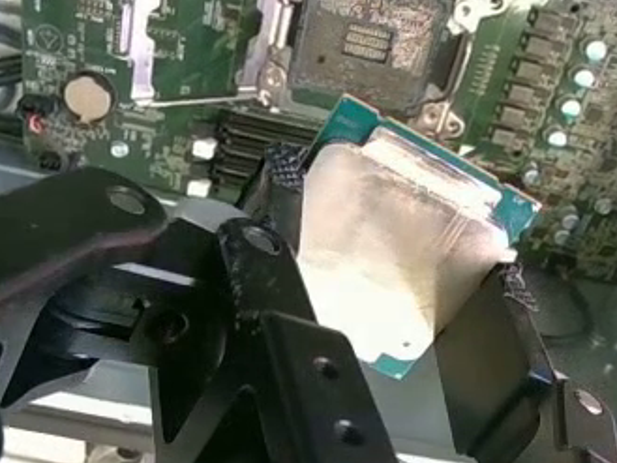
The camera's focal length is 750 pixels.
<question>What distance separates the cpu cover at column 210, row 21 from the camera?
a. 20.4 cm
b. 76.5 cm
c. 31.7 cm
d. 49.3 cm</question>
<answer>c</answer>
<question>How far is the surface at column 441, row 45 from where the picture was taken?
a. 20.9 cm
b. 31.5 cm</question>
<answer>b</answer>
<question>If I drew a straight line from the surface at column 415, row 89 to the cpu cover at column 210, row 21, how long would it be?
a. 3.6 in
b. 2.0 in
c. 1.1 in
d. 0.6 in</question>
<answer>a</answer>
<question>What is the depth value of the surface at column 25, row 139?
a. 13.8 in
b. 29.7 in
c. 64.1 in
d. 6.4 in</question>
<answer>a</answer>
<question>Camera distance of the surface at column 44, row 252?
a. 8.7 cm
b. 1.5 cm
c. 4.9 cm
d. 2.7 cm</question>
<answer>a</answer>
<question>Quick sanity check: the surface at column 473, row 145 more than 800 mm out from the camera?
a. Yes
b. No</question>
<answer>b</answer>
